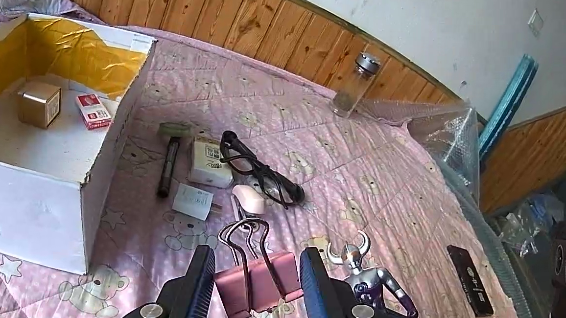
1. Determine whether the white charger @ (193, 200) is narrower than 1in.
No
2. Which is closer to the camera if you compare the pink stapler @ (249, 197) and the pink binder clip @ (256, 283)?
pink binder clip
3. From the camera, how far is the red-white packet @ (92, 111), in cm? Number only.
37.4
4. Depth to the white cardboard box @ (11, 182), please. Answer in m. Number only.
0.151
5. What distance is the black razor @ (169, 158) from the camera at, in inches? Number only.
15.0
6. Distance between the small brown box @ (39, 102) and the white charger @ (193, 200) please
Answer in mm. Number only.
242
